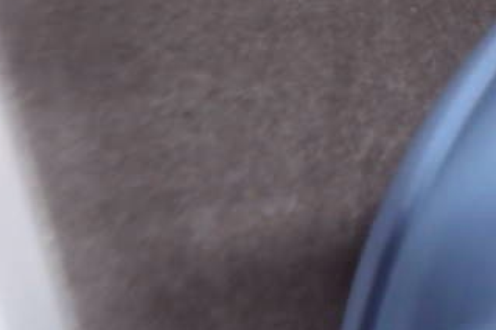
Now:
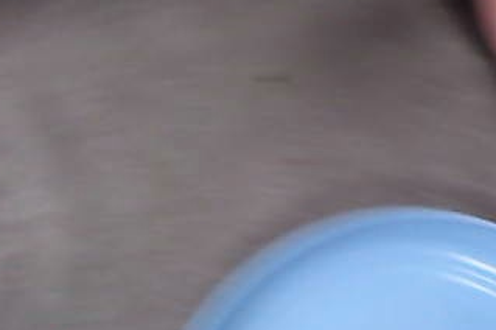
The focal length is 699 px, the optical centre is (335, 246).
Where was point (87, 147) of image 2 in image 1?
out of view
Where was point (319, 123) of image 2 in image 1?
out of view
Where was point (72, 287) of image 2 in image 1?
out of view
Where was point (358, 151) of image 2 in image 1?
out of view
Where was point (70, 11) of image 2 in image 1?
out of view
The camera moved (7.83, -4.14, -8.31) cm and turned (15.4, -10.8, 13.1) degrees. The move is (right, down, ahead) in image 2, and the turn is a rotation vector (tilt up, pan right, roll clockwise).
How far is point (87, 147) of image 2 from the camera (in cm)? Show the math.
Same point in image 1: out of view, so can't triangulate
Depth ≈ 29.0 cm
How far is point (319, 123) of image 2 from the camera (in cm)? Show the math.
Same point in image 1: out of view, so can't triangulate
Depth ≈ 30.9 cm
